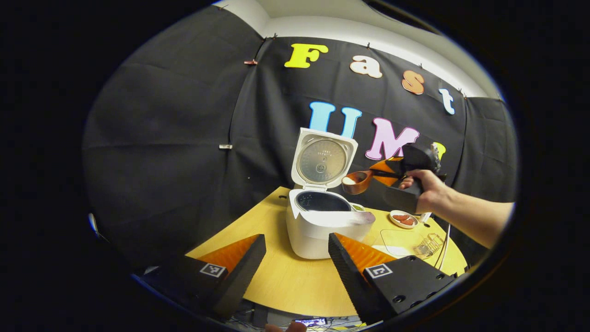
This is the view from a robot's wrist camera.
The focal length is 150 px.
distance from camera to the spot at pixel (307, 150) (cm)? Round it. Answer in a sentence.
The spot at pixel (307, 150) lies at roughly 52 cm from the camera.

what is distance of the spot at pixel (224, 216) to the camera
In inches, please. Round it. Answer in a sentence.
Measured from the camera, the spot at pixel (224, 216) is 38 in away.

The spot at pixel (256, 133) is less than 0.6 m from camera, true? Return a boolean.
false

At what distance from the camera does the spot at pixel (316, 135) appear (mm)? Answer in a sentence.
The spot at pixel (316, 135) is at a depth of 495 mm.

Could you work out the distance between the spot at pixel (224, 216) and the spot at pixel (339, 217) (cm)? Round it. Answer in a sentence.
distance from the spot at pixel (224, 216) to the spot at pixel (339, 217) is roughly 95 cm

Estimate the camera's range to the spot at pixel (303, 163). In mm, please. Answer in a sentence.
In camera coordinates, the spot at pixel (303, 163) has a depth of 548 mm.

